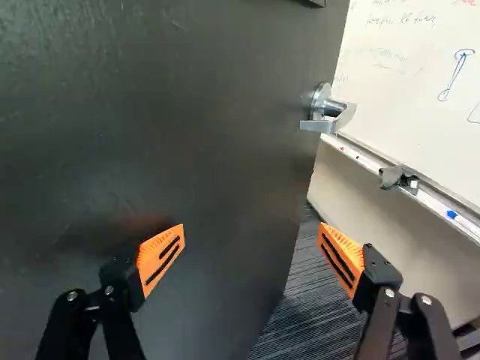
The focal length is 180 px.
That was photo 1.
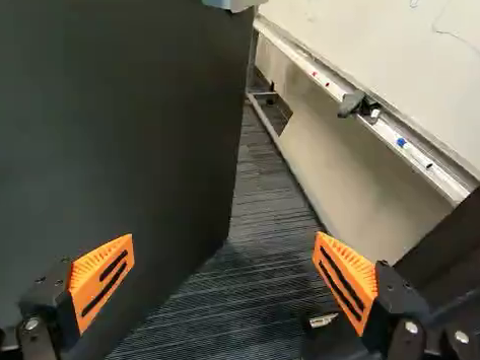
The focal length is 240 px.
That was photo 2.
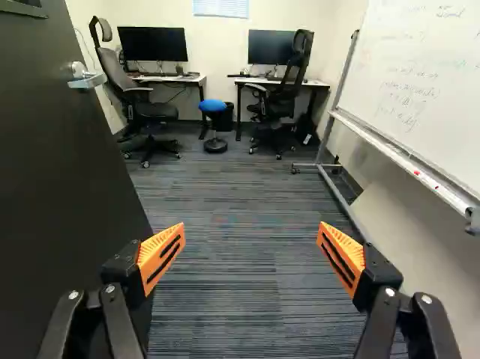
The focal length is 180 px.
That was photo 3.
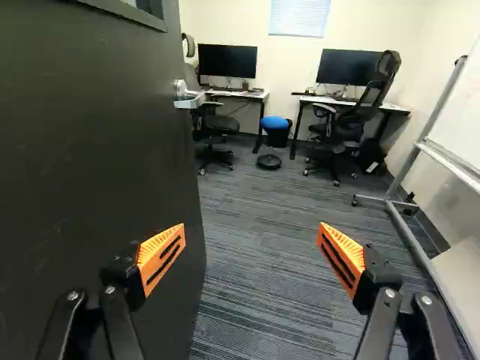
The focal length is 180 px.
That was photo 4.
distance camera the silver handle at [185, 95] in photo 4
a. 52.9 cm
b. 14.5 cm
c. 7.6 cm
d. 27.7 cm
a
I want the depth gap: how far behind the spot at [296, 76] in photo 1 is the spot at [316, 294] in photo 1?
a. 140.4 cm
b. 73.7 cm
b
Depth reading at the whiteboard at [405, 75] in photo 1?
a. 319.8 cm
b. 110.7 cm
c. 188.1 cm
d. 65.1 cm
d
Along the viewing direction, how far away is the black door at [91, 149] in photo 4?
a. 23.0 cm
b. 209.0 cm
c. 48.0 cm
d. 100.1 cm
a
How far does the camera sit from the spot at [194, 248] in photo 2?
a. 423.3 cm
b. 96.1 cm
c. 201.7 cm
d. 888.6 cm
b
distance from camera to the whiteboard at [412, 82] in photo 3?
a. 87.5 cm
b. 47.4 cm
a
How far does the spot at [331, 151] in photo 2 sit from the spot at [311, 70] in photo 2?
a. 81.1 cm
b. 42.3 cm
b
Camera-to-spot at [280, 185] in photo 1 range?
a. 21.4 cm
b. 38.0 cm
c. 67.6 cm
b
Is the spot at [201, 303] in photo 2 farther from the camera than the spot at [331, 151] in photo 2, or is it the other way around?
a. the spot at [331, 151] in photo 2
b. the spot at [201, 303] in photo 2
a
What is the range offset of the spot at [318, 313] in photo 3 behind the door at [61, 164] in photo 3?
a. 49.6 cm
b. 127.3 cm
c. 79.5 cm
a
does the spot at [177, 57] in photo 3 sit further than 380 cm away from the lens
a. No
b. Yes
a
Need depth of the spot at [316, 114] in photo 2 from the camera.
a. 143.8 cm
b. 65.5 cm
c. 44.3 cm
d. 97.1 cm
a
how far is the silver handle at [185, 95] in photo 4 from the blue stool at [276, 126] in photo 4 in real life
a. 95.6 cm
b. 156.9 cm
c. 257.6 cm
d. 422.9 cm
b
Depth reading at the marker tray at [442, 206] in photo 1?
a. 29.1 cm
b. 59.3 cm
b
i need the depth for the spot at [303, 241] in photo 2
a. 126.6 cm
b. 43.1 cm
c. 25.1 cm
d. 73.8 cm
a
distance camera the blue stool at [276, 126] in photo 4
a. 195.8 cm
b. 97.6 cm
a
